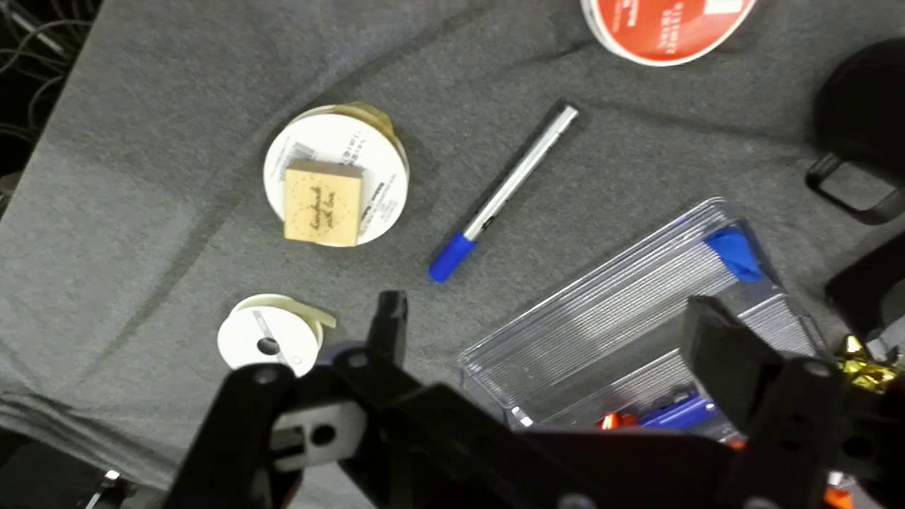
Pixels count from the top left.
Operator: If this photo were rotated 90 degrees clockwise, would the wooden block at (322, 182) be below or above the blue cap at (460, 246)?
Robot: above
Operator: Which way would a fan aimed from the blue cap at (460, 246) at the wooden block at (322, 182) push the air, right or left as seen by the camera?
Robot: left
